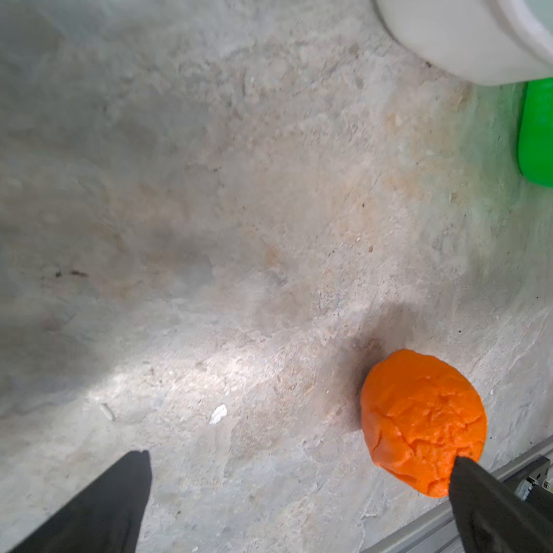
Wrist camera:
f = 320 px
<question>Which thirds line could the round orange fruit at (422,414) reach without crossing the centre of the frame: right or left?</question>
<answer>Right.</answer>
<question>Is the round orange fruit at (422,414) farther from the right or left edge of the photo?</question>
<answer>Left.</answer>
